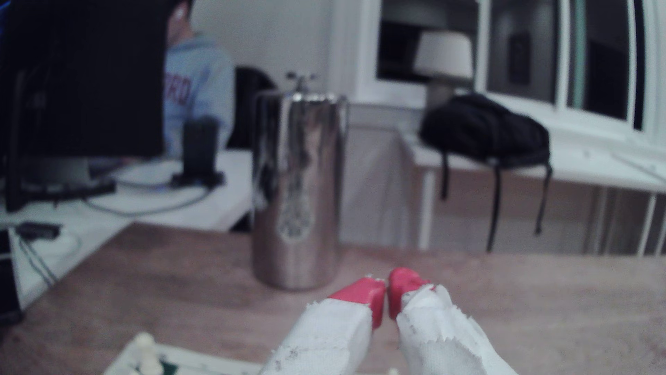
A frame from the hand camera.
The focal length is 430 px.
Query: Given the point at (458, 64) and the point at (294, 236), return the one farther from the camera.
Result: point at (458, 64)
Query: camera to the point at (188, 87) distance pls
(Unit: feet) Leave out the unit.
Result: 4
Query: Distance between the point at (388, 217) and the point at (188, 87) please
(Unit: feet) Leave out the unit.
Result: 3
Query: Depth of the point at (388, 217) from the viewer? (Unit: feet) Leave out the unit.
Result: 6
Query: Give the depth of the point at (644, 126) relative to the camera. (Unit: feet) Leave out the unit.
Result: 6
